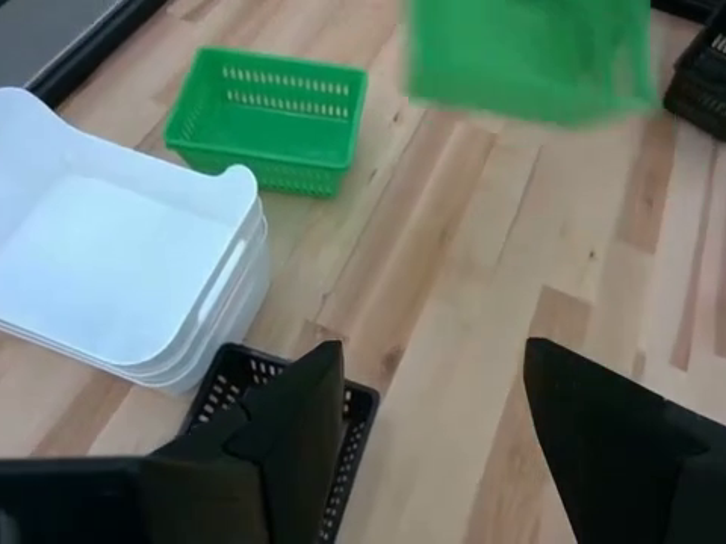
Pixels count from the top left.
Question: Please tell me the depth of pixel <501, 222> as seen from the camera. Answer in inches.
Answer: 17.5 inches.

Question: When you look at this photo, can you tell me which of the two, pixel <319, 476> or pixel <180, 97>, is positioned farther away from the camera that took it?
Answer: Pixel <180, 97>.

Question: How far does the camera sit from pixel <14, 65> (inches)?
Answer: 61.5 inches.

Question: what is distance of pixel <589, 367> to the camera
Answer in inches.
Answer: 3.4 inches.

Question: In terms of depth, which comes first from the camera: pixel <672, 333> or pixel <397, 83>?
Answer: Pixel <672, 333>.

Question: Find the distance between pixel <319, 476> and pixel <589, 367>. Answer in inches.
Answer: 2.0 inches.

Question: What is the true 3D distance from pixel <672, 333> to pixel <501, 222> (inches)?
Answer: 6.8 inches.

